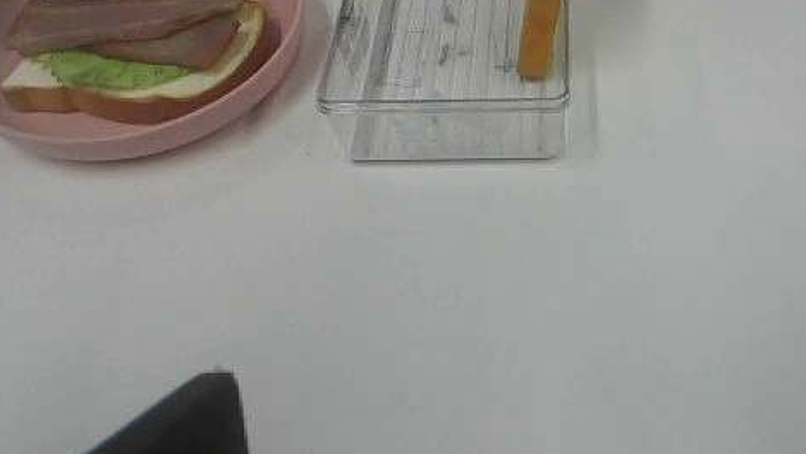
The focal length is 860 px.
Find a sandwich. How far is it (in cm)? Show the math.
Location: (141, 45)
Endpoints: (11, 29), (266, 56)
Apparent span = √((266 − 11)² + (56 − 29)²) = 256 px
Physical span ≈ 14.7 cm
Distance = focal length × physical span ÷ apparent span = 860 × 14.7 ÷ 256 = 49.4 cm
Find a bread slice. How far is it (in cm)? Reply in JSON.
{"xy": [30, 90], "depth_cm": 49.4}
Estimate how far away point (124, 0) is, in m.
0.527
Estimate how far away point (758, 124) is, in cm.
48.7
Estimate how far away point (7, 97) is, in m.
0.496
